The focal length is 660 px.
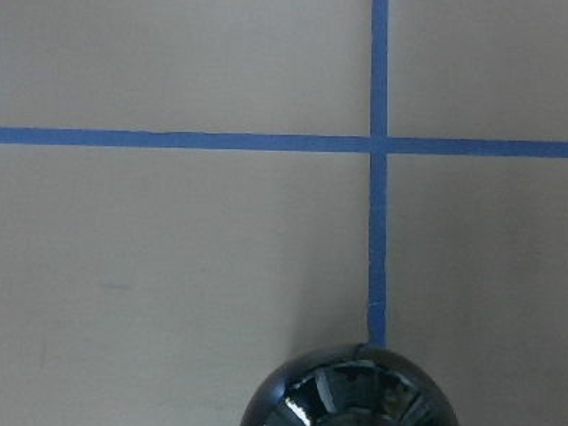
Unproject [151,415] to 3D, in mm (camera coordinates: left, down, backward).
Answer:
(71, 108, -354)

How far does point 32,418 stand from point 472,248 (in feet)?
0.844

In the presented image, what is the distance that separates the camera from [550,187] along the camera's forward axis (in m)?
0.376

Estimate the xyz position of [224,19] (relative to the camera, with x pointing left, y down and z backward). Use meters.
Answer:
(0.035, -0.115, -0.404)

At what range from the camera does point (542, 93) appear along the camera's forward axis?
38.9 cm

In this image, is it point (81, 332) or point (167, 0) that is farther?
point (167, 0)

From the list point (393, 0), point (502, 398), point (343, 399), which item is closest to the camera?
point (343, 399)

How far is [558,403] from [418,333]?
8.5 cm

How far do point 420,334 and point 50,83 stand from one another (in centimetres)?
25.7

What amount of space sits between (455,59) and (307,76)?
0.088 m

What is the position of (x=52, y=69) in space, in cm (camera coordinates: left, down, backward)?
(13.5, -8.3, -39.9)

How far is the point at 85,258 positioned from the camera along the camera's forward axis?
1.227 ft

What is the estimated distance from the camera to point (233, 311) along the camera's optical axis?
36.5 centimetres

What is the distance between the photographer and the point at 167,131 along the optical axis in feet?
1.278

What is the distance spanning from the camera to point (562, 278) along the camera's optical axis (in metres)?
0.364

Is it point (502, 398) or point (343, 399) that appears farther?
point (502, 398)

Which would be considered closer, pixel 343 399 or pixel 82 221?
pixel 343 399

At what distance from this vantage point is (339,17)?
0.403 metres

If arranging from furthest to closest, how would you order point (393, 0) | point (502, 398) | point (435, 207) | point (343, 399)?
1. point (393, 0)
2. point (435, 207)
3. point (502, 398)
4. point (343, 399)

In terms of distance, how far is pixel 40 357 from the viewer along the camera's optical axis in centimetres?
36.3

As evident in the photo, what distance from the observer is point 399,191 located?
14.88 inches

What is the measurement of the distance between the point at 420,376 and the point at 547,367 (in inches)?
7.24

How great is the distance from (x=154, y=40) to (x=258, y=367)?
0.659 feet
